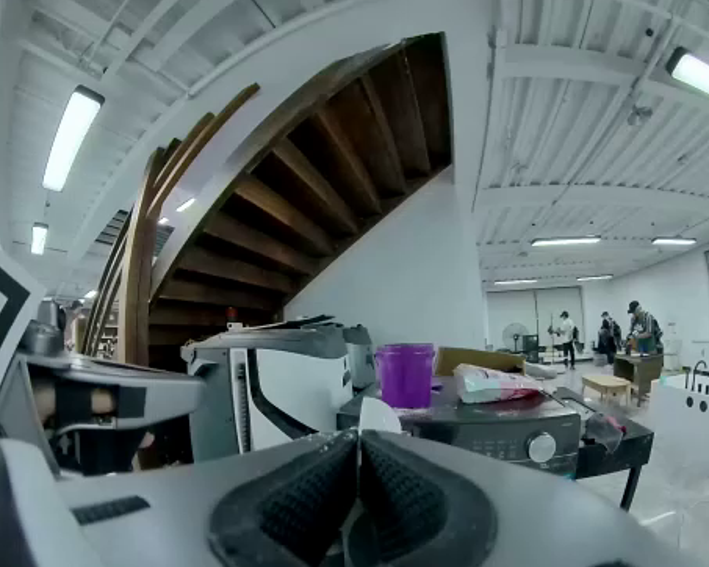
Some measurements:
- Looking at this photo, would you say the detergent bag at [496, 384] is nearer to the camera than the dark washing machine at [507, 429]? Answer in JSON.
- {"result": false}
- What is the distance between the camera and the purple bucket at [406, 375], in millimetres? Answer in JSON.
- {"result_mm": 562}
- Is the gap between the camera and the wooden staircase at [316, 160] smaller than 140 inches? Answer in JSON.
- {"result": true}
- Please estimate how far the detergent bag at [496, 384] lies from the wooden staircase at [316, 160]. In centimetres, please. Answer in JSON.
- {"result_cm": 146.6}
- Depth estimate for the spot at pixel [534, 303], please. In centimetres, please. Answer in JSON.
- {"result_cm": 420.4}
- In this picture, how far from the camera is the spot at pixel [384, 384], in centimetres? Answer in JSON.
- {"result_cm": 60.1}
